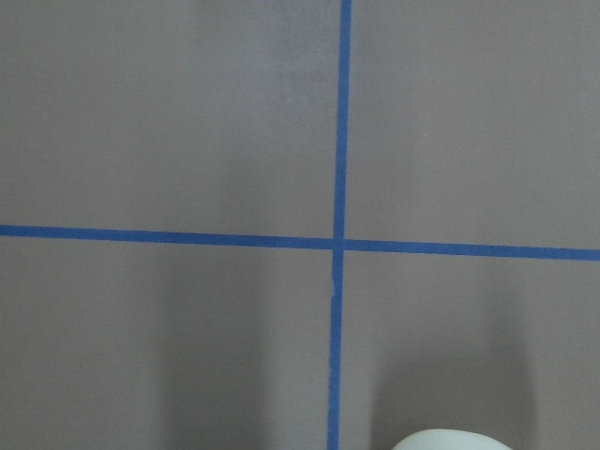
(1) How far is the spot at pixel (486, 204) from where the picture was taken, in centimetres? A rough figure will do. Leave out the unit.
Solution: 39
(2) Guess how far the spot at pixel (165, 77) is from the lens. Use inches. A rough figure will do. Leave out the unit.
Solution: 16
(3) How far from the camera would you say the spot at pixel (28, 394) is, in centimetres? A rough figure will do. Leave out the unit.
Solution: 38
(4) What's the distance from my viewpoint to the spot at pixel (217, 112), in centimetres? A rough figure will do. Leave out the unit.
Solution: 41
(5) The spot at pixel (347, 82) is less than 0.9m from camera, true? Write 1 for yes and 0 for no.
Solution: 1
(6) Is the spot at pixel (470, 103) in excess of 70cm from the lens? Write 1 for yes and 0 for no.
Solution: 0
